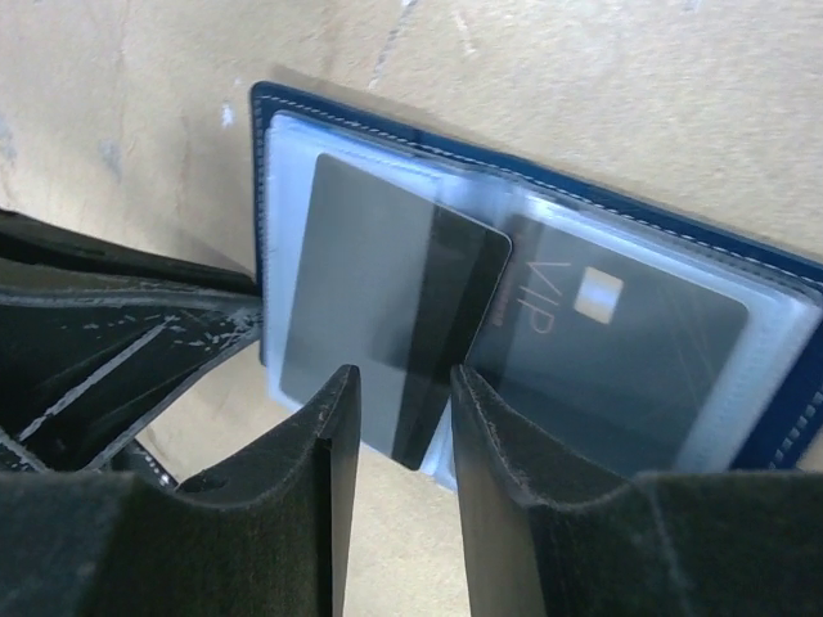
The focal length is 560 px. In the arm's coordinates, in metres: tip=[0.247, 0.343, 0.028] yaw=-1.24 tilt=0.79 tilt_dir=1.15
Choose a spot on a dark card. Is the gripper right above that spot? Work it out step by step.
Dark card: at (606, 341)
Going straight down, the gripper lands at: (419, 364)
Gap right in the picture ≈ 0.048 m
Gap up in the picture ≈ 0.019 m
Picture right, in the arm's axes = (cos(yaw), sin(yaw)) = (cos(-1.24), sin(-1.24)) = (0.325, -0.946)
Picture up, in the arm's axes = (-sin(yaw), cos(yaw)) = (0.946, 0.325)
Move = gap right * picture right + gap up * picture up = 0.048 * (0.325, -0.946) + 0.019 * (0.946, 0.325) = (0.034, -0.039) m
New position = tip + move = (0.247, 0.343) + (0.034, -0.039) = (0.281, 0.304) m
Length of the move = sqrt(0.034^2 + (-0.039)^2) = 0.052 m
Lined up (within 0.02 m)? 0.052 >= 0.02, so no
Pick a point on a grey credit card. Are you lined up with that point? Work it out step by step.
Grey credit card: at (401, 262)
Going straight down, the gripper lands at: (419, 364)
Gap right in the picture ≈ -0.006 m
Gap up in the picture ≈ 0.029 m
Picture right, in the arm's axes = (cos(yaw), sin(yaw)) = (cos(-1.24), sin(-1.24)) = (0.325, -0.946)
Picture up, in the arm's axes = (-sin(yaw), cos(yaw)) = (0.946, 0.325)
Move = gap right * picture right + gap up * picture up = -0.006 * (0.325, -0.946) + 0.029 * (0.946, 0.325) = (0.025, 0.015) m
New position = tip + move = (0.247, 0.343) + (0.025, 0.015) = (0.272, 0.358) m
Length of the move = sqrt(0.025^2 + 0.015^2) = 0.029 m
Lined up (within 0.02 m)? 0.029 >= 0.02, so no
